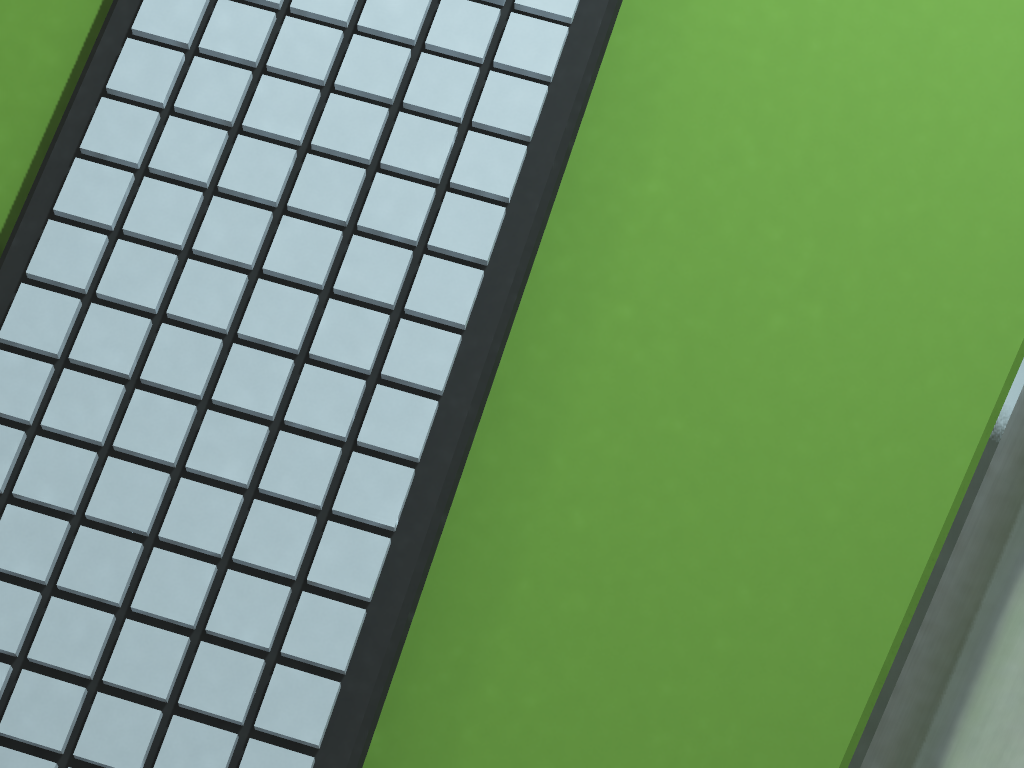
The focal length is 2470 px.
Operator: Along the viewing direction, how far away is the spot at pixel <418, 313>?
Robot: Approx. 625 mm
Operator: What is the true 3D distance from the spot at pixel <6, 121> to the spot at pixel <250, 401>?
Robot: Approx. 115 mm
Operator: Are the camera and the spot at pixel <95, 687> separated by more than 900 mm? True or false?
Robot: False
Operator: The spot at pixel <6, 121> is how far from the camera?
Robot: Approx. 665 mm
Operator: In this picture, how far from the camera is the spot at pixel <344, 494>?
Robot: Approx. 604 mm
Operator: the camera and the spot at pixel <509, 159> less than 300 mm apart? True or false?
Robot: False
Operator: How far apart, point to point, are the spot at pixel <344, 494> and the spot at pixel <418, 313>?
Robot: Approx. 52 mm
Operator: Give me the depth of the spot at pixel <775, 624>.
Robot: Approx. 609 mm
